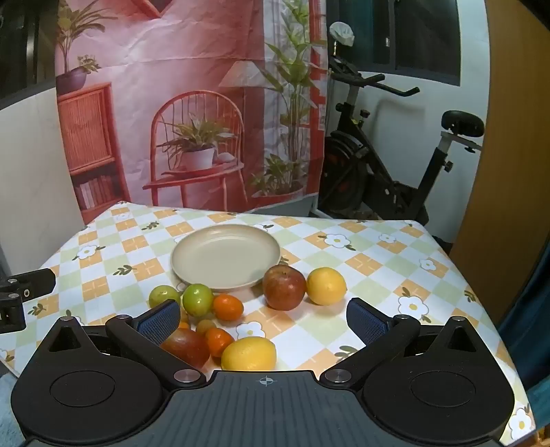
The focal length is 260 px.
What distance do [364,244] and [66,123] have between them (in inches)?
40.01

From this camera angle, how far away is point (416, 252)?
1.618 feet

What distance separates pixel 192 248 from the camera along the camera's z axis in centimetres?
49.7

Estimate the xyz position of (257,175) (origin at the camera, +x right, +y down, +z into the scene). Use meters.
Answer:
(-0.031, -0.321, 1.232)

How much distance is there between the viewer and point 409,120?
1.196 metres

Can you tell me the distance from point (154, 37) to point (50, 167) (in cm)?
77.1

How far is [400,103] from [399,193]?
623 millimetres

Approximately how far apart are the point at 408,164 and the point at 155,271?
1454 mm

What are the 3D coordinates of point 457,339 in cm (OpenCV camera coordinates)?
(6.8, 3.5, 6.6)

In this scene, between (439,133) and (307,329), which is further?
(439,133)

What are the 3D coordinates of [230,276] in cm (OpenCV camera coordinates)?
(-5.6, 6.1, 43.9)

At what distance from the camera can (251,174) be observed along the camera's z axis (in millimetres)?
1212

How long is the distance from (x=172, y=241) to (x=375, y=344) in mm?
527

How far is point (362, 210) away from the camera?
5.044 feet

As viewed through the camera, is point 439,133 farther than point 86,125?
Yes

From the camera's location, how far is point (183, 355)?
0.844ft

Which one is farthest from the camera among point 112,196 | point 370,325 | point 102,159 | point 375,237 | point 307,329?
point 112,196

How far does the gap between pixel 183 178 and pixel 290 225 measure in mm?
631

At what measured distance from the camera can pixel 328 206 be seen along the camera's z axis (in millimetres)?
1604

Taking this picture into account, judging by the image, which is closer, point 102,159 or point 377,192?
point 102,159

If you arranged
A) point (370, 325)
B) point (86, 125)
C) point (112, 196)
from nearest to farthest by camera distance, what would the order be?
1. point (370, 325)
2. point (86, 125)
3. point (112, 196)

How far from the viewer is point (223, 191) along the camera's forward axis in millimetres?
1170

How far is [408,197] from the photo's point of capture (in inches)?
43.43
